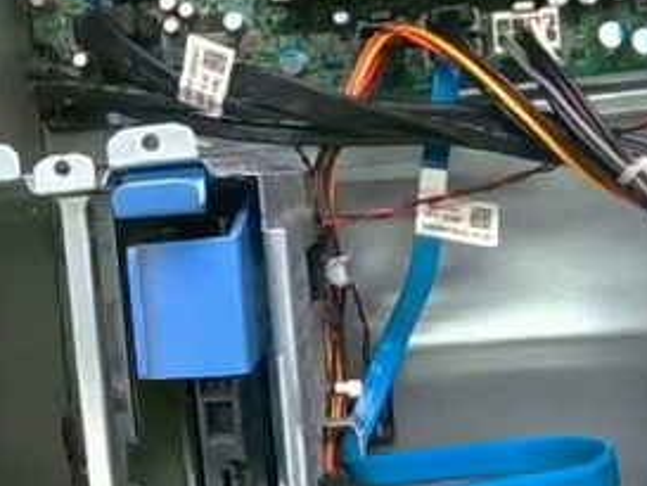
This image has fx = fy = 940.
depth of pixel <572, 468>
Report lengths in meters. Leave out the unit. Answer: 0.198
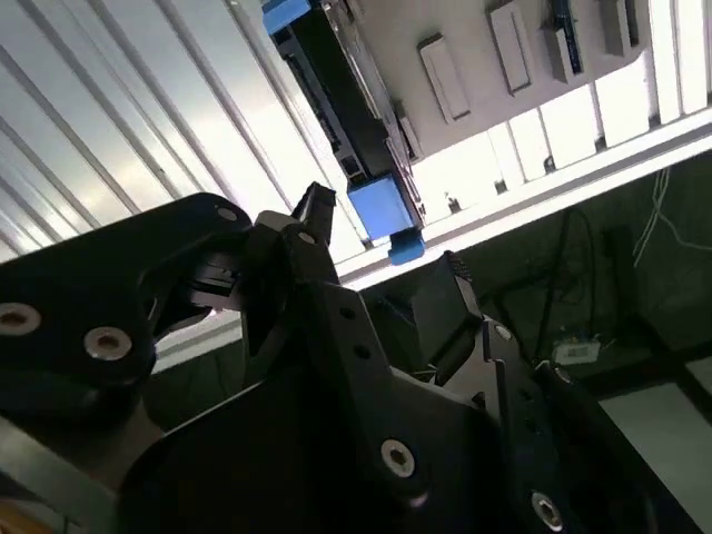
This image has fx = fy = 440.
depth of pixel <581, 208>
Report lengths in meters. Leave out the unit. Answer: 1.285
